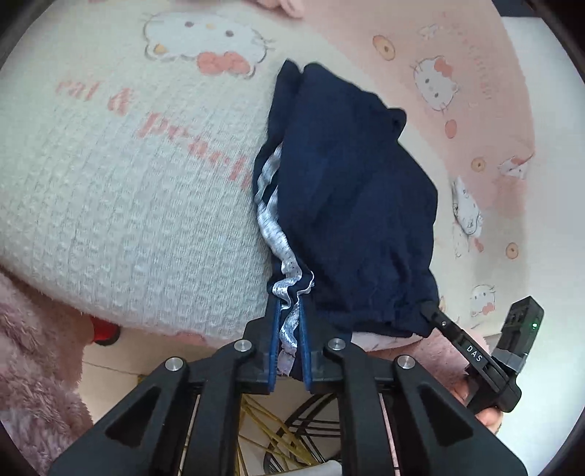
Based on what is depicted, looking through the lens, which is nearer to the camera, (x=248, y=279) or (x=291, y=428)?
(x=248, y=279)

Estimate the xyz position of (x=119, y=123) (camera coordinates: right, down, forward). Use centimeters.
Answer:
(-9.9, -7.1, 8.8)

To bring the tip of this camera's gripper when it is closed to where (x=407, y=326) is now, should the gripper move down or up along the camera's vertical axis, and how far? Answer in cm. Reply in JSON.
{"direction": "down", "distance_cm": 5.2}

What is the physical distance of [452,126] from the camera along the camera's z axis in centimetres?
42.8

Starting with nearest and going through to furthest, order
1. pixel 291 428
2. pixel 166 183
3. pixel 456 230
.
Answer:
pixel 166 183
pixel 456 230
pixel 291 428

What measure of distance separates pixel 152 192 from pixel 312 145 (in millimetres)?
109

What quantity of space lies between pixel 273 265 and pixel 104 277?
0.100m

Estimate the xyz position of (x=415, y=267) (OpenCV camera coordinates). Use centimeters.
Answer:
(14.6, 2.7, 23.2)

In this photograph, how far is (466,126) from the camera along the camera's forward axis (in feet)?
1.380

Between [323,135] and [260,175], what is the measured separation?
6.3 centimetres

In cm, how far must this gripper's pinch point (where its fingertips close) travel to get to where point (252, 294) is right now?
2.3

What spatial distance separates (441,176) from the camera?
0.394m

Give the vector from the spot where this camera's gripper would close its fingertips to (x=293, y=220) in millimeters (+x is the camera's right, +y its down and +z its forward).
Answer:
(2, -49, 0)

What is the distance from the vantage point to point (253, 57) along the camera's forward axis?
5.70 inches

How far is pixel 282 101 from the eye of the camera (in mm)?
148

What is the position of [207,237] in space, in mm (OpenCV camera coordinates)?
(-46, -4, 121)

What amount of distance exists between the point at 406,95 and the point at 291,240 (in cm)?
43.2

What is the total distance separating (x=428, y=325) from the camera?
0.646ft

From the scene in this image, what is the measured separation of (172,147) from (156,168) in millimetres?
16

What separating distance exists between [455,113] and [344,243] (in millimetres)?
578

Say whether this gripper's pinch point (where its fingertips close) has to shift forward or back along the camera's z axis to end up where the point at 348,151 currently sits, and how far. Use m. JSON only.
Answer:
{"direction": "forward", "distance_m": 0.043}

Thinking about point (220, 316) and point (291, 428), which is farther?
point (291, 428)

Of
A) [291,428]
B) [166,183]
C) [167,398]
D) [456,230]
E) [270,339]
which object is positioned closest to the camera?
[167,398]

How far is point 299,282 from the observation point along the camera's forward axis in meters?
0.120

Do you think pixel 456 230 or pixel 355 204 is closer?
pixel 355 204

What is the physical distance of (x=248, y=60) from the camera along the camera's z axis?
142mm

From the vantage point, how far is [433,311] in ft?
0.643
